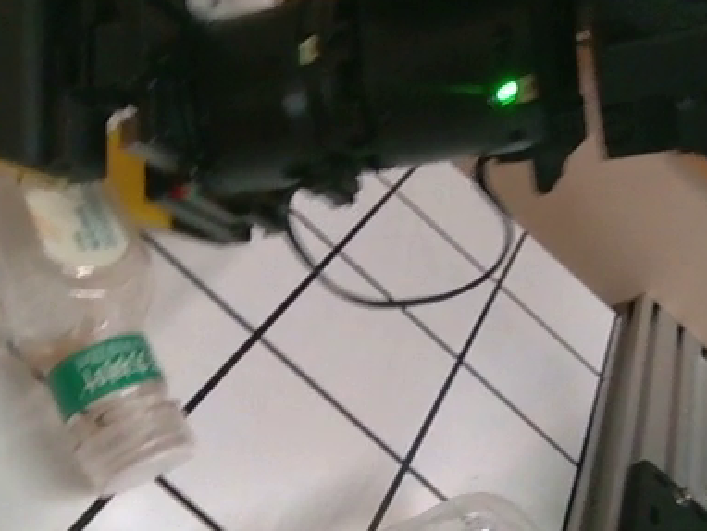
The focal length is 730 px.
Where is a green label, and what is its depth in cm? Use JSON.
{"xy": [113, 363], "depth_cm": 25.7}
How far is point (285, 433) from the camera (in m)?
0.34
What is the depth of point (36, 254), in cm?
27.0
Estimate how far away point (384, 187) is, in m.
0.51
